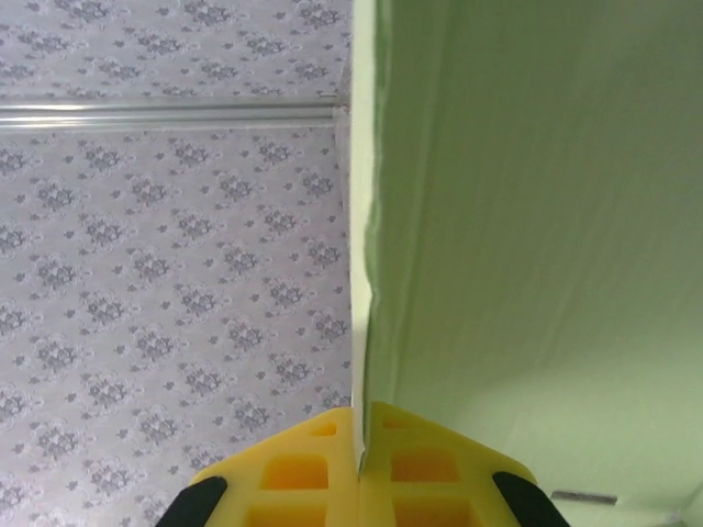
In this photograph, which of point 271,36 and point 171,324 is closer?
point 271,36

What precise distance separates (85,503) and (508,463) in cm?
69.5

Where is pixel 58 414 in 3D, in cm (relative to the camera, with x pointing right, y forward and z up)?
(-40.2, 58.0, -20.6)

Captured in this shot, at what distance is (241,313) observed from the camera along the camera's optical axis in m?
0.64

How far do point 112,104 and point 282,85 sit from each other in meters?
0.26

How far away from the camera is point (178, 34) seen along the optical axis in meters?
0.52

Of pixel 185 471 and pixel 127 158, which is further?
pixel 127 158

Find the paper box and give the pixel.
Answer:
(527, 220)

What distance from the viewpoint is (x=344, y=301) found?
67.2 cm

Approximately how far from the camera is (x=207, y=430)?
608 millimetres

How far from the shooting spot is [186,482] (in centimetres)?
59.3

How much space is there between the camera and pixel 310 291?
666 mm

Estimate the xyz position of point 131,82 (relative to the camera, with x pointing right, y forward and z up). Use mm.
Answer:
(-316, 605, 258)

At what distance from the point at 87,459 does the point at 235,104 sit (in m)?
0.55

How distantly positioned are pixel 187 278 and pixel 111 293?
0.351 ft

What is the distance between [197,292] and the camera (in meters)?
0.64

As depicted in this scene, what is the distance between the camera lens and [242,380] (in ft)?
2.06
